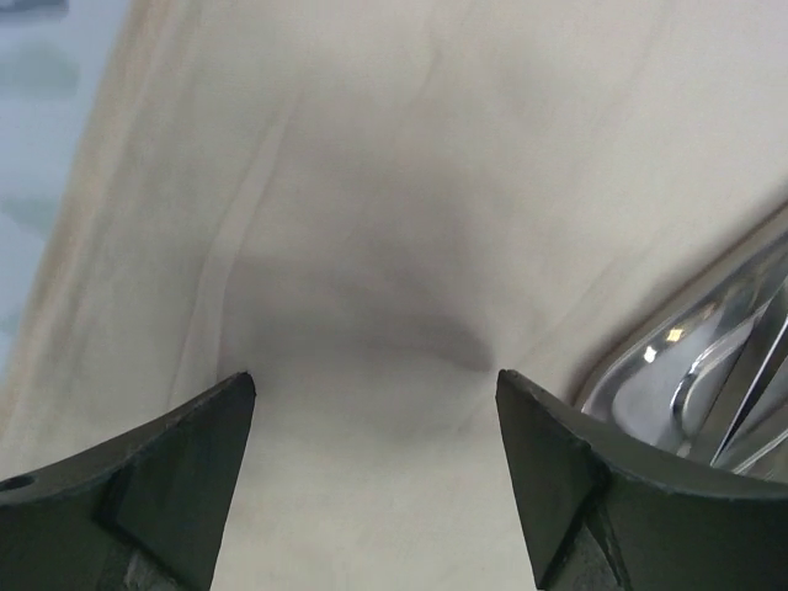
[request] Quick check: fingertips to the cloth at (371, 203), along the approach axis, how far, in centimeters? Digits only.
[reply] 2.9
